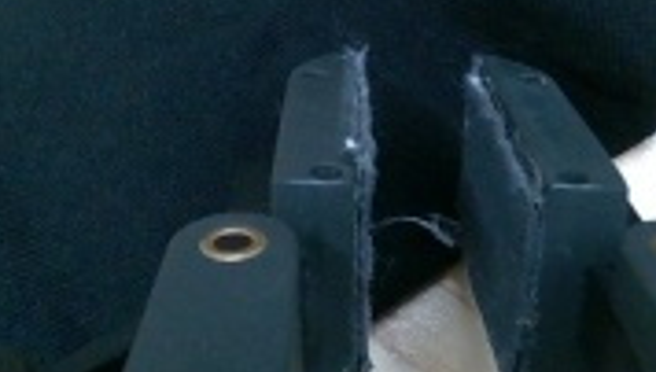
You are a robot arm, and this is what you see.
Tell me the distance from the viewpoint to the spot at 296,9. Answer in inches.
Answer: approximately 4.2 in
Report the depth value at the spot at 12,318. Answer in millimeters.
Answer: approximately 94 mm
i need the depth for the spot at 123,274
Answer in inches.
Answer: approximately 3.8 in
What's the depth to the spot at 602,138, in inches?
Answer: approximately 3.9 in
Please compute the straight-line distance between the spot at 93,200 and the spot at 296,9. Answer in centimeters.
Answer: approximately 3.6 cm
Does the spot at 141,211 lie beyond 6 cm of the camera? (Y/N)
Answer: Y
